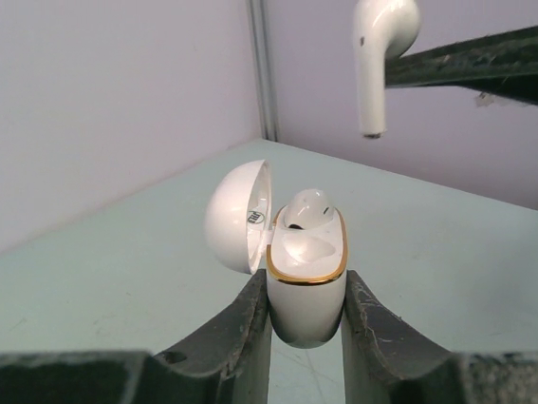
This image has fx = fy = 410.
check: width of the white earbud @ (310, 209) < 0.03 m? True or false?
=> true
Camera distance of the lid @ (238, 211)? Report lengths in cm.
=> 10.6 cm
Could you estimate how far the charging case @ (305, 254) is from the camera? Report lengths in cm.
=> 11.2 cm
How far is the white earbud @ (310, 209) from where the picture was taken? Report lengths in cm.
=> 12.9 cm
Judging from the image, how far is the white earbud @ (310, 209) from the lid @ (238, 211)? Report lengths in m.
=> 0.030 m
